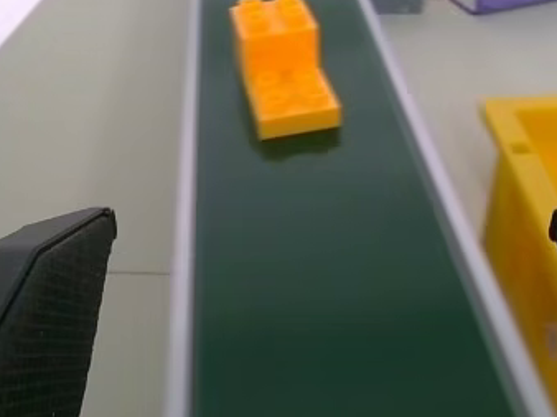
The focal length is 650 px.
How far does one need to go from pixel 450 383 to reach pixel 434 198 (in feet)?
0.239

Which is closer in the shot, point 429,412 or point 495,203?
point 429,412

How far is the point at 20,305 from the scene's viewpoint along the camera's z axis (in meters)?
0.070

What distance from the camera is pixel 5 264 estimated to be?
0.245 ft

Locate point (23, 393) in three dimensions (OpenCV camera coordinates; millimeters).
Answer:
(-27, 20, 70)

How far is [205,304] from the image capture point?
18.5cm

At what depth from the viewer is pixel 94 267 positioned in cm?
9.6

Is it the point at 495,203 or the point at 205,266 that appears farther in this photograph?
the point at 495,203

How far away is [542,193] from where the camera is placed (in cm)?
20.4

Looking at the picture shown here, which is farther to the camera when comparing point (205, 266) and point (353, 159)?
point (353, 159)

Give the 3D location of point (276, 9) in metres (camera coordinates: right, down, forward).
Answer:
(-0.001, -0.083, 0.265)

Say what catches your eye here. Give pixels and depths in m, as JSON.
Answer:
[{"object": "block", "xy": [285, 65], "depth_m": 0.259}]

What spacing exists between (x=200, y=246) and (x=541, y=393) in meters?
0.105

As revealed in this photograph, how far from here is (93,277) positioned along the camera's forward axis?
9.5cm

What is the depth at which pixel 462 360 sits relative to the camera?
163mm

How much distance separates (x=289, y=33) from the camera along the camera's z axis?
9.93 inches

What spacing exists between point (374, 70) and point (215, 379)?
0.536 feet

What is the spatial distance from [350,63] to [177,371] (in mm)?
167
